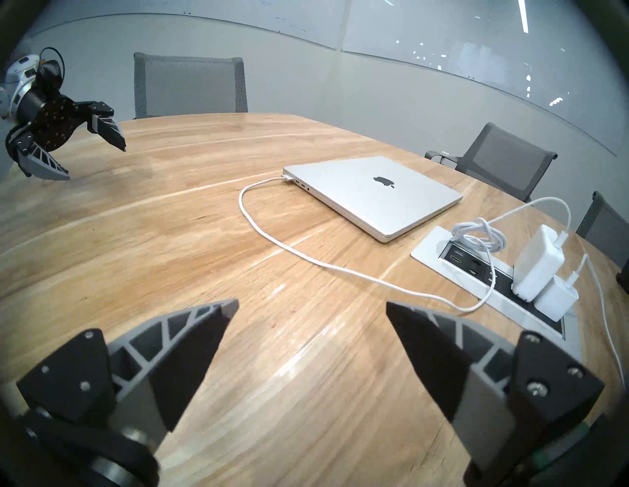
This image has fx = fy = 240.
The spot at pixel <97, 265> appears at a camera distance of 18.9 centimeters.
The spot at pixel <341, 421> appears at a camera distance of 13.4 centimeters.
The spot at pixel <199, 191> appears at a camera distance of 32.6 centimeters.
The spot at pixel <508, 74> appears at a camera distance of 156.4 centimeters.
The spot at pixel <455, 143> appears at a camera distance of 206.3 centimeters.
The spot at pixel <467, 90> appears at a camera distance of 183.3 centimeters.
